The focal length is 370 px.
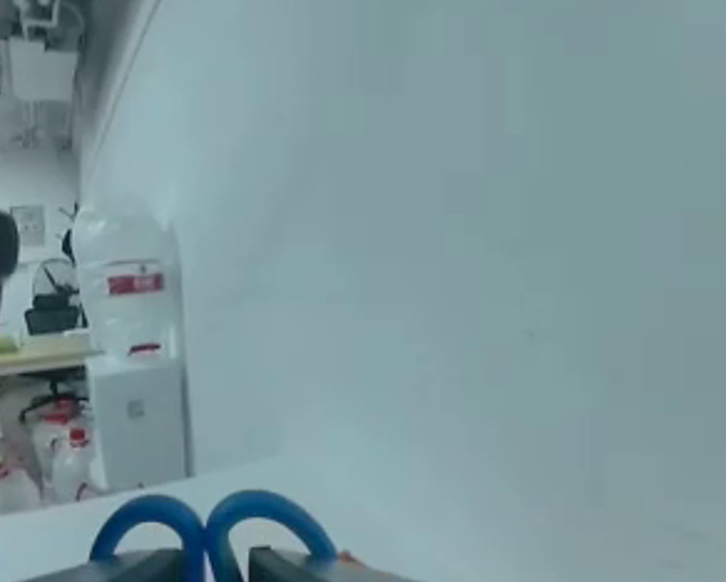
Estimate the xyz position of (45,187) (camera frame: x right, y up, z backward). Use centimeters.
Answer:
(-397.3, 160.9, -380.0)

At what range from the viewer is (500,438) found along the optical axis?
365mm

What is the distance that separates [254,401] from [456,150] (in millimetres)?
576

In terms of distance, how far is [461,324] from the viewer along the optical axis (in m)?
0.405

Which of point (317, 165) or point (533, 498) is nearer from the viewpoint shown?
point (533, 498)

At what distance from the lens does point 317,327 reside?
1.897 feet

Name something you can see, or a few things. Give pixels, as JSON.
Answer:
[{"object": "scissors", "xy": [212, 548]}]

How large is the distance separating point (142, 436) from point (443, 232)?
1047 mm

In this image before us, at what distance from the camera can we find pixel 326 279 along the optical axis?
562 millimetres

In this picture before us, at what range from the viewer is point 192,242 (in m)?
0.954

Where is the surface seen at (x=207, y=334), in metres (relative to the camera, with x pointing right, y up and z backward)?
(-0.386, -0.104, -0.896)

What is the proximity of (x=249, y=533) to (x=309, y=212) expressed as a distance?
47.5cm

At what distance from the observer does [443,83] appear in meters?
0.410

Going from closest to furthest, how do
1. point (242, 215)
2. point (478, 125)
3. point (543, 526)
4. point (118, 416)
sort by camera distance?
point (543, 526), point (478, 125), point (242, 215), point (118, 416)

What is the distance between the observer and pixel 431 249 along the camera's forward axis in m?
0.433

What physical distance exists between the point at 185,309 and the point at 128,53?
138.8 centimetres

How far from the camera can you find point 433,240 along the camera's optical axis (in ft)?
1.412

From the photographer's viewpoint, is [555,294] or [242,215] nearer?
[555,294]
